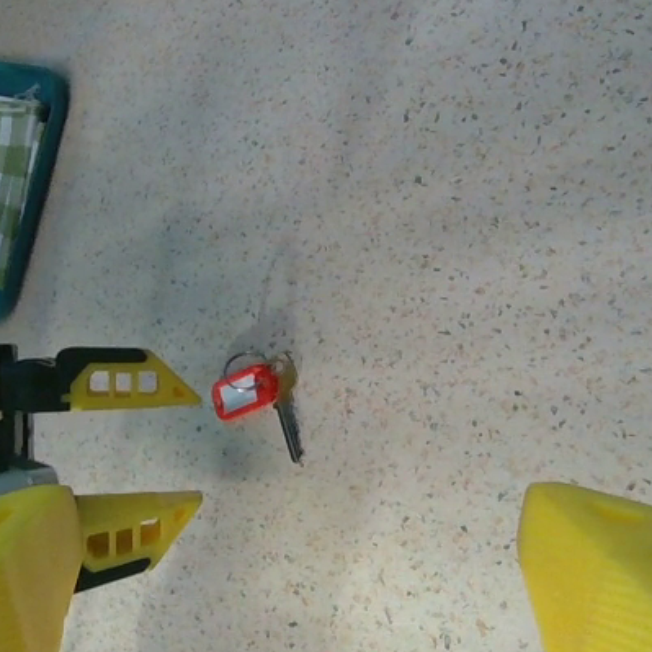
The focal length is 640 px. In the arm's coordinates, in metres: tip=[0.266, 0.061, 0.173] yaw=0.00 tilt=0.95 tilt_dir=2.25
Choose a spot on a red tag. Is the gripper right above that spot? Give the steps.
Red tag: pixel (244, 392)
Where the gripper would land: (622, 462)
Gap right in the picture ≈ -0.176 m
Gap up in the picture ≈ 0.031 m
Picture right, in the arm's axes = (cos(yaw), sin(yaw)) = (cos(0.00), sin(0.00)) = (1.000, 0.000)
Picture up, in the arm's axes = (-sin(yaw), cos(yaw)) = (0.000, 1.000)
Move = gap right · picture right + gap up · picture up = -0.176 · (1.000, 0.000) + 0.031 · (0.000, 1.000) = (-0.176, 0.031) m
Target = tip + move = (0.266, 0.061) + (-0.176, 0.031) = (0.090, 0.092) m
Length of the move = √((-0.176)² + 0.031²) = 0.179 m
Lined up (within 0.02 m)? 0.179 ≥ 0.02, so no
